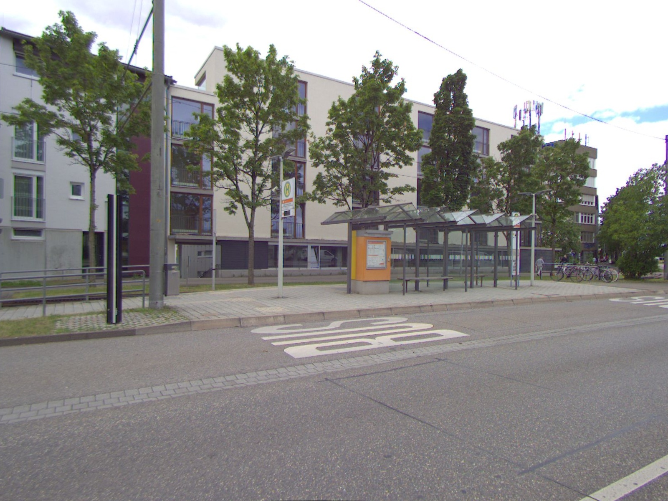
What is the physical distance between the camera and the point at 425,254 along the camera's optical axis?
1539 centimetres

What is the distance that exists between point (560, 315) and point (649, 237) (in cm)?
1717

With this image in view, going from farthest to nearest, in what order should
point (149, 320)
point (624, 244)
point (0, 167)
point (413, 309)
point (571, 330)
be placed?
point (624, 244), point (0, 167), point (413, 309), point (571, 330), point (149, 320)

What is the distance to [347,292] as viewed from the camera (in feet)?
41.5

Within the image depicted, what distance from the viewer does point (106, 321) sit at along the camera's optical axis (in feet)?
24.4

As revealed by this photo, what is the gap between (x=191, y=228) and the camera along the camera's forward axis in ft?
80.5

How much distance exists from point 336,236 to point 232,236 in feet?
27.5

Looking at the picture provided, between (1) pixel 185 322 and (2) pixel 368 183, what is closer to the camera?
(1) pixel 185 322

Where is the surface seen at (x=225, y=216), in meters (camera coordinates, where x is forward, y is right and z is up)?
(25.46, -6.78, 2.02)

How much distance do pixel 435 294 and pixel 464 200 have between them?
19776 millimetres

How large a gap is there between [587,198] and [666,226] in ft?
206

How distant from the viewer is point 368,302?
34.4ft

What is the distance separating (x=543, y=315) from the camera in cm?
1078

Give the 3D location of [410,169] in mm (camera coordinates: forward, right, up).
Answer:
(33887, 6250, 6341)

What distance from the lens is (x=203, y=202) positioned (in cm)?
2670

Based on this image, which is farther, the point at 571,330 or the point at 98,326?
the point at 571,330

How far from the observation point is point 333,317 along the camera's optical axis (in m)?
9.24

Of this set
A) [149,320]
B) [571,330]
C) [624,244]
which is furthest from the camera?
[624,244]

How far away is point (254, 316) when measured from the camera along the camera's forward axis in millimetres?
8556

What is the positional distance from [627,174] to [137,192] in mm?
28804

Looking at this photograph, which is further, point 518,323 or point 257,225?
point 257,225

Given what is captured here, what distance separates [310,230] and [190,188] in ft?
28.1

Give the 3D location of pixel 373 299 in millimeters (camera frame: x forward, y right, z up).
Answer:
(11258, 1067, -1295)
